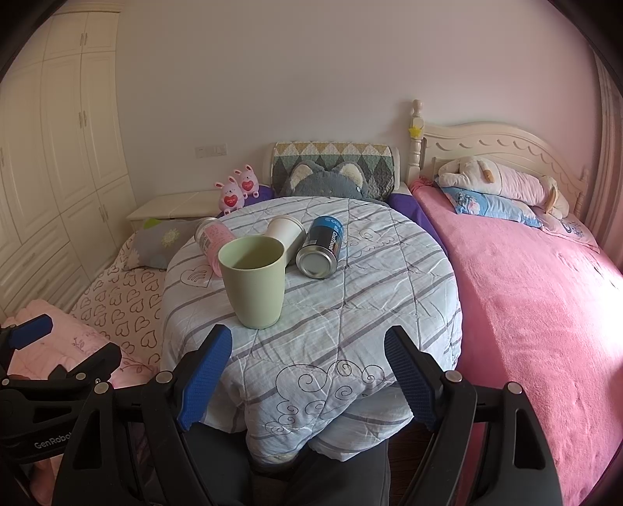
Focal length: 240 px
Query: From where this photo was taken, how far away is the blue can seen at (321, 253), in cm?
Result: 35.2 cm
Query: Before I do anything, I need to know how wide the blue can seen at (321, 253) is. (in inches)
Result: 2.3 in
